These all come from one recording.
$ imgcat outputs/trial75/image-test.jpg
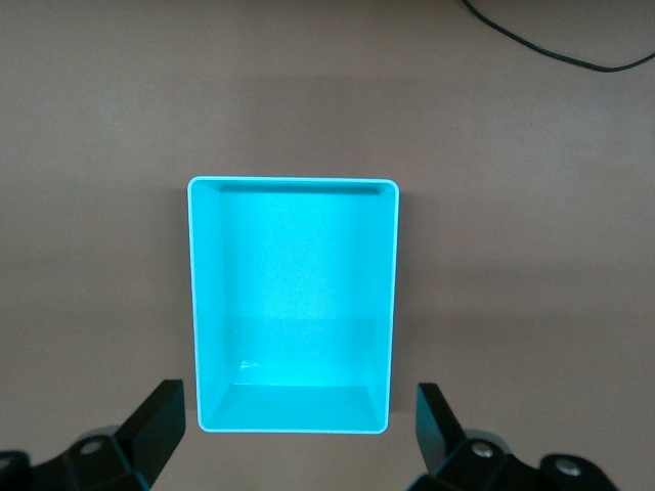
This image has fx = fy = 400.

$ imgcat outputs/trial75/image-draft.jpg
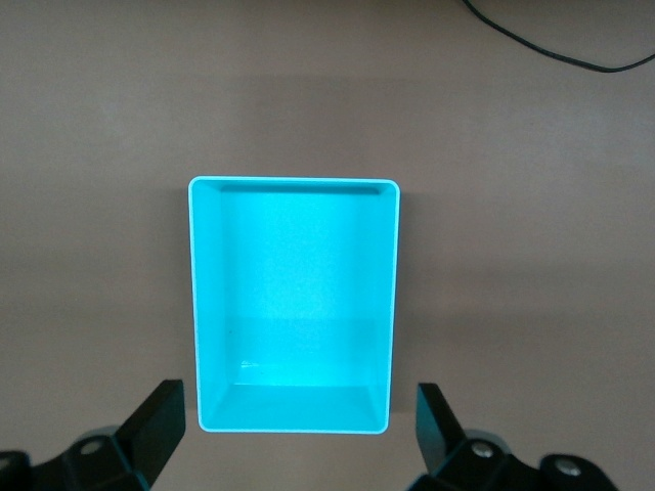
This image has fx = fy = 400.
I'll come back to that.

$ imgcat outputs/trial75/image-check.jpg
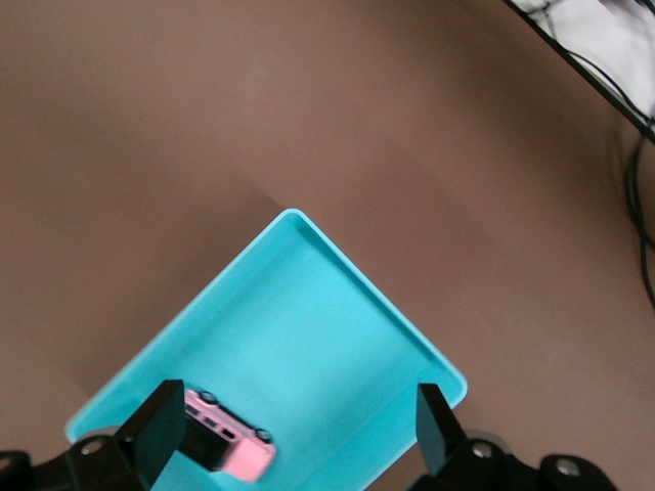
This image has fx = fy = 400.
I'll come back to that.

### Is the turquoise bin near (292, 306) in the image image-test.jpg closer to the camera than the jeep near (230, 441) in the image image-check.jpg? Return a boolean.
false

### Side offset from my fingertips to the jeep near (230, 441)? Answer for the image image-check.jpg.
left 94 mm

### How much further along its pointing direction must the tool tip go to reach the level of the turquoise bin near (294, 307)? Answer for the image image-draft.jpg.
404 mm

